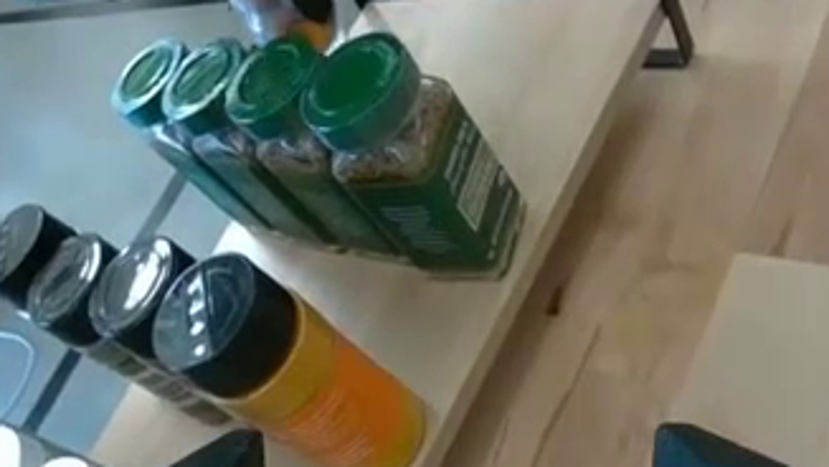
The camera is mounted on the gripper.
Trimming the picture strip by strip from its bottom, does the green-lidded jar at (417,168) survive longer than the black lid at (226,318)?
Yes

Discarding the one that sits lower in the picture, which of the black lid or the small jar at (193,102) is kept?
The small jar

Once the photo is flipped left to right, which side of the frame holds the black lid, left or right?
Right

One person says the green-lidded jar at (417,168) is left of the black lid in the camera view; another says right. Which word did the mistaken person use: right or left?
Left

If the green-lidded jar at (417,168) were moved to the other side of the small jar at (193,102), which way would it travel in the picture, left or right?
Left

